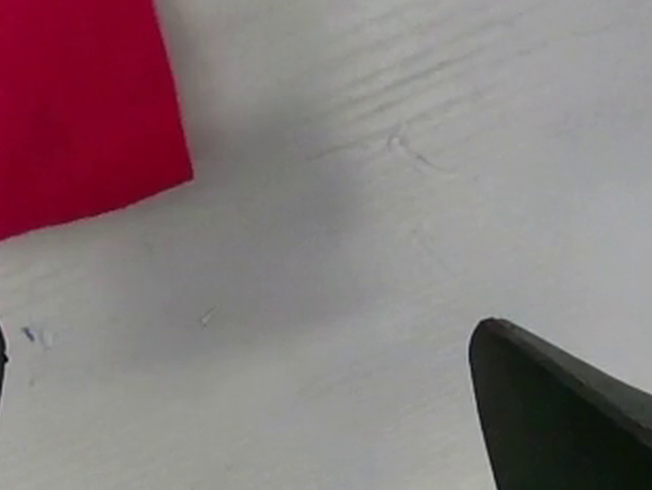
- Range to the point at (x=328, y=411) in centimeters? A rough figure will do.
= 21
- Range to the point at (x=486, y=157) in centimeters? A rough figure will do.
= 20
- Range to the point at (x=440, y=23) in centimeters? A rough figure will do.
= 18
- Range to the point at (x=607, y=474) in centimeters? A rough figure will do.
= 10
